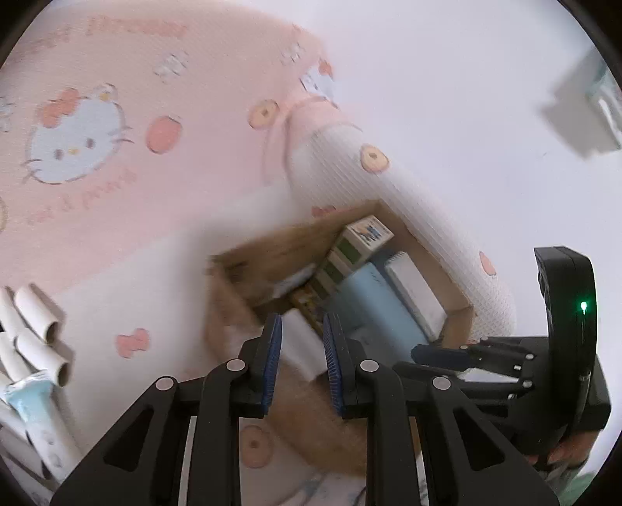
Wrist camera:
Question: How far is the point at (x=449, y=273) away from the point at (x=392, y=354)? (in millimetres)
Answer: About 151 mm.

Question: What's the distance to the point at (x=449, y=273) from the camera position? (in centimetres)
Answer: About 30.8 cm.

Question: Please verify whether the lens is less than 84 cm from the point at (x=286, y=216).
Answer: Yes.

